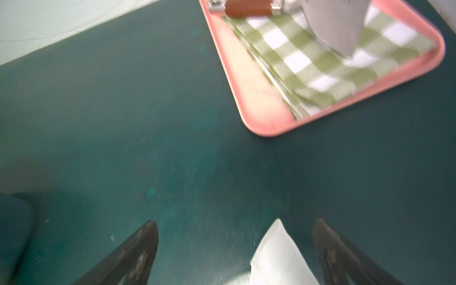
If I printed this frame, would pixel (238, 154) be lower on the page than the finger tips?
No.
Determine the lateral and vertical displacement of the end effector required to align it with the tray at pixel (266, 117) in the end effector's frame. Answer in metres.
To line the gripper up with the tray at pixel (266, 117) in its own frame, it should move 0.040 m to the right and 0.024 m up.
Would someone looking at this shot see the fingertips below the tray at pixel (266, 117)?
Yes.
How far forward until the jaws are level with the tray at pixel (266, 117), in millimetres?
I'd say 123 mm.
